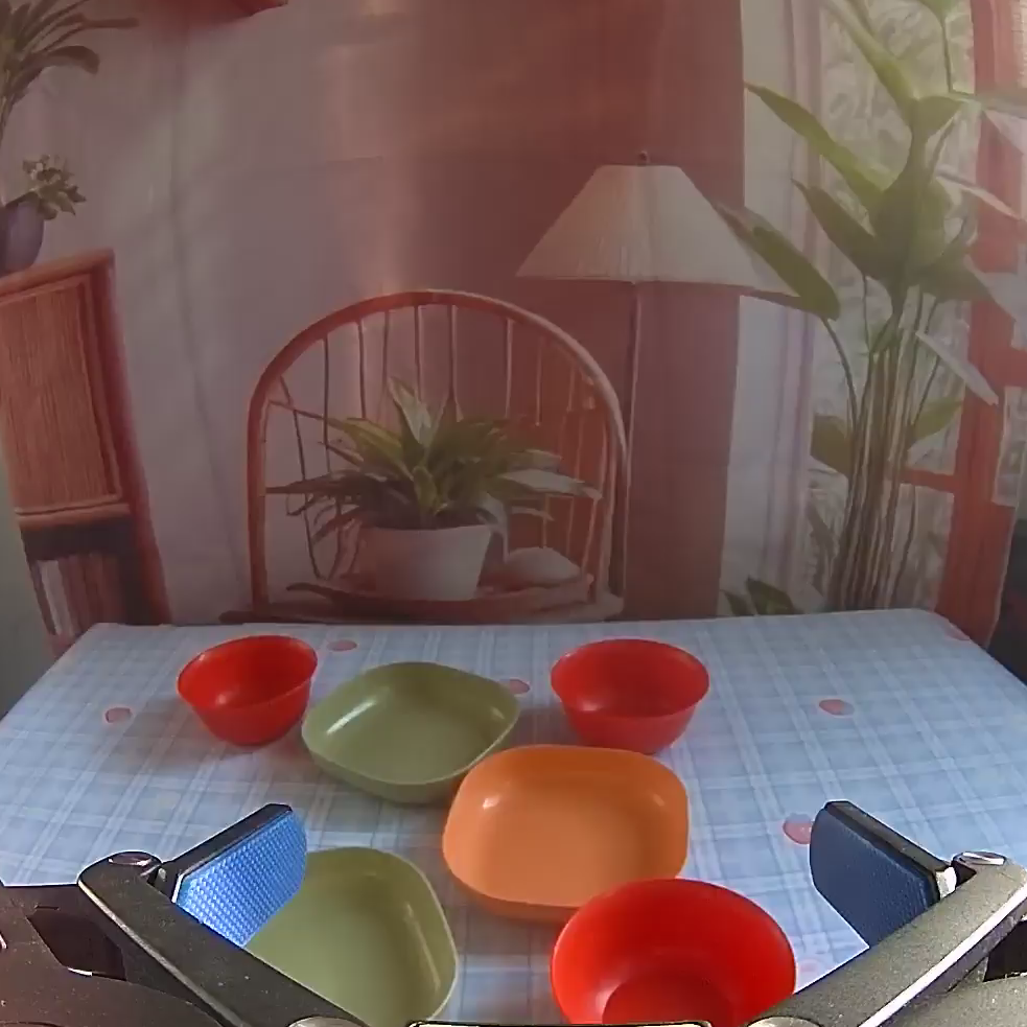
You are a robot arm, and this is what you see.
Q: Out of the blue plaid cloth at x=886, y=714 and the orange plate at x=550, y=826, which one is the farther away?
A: blue plaid cloth
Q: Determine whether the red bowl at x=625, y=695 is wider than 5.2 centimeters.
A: yes
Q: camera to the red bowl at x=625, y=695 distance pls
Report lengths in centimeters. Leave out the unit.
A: 61.7
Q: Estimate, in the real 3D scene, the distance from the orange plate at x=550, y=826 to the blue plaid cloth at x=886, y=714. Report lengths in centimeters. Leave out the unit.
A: 30.2
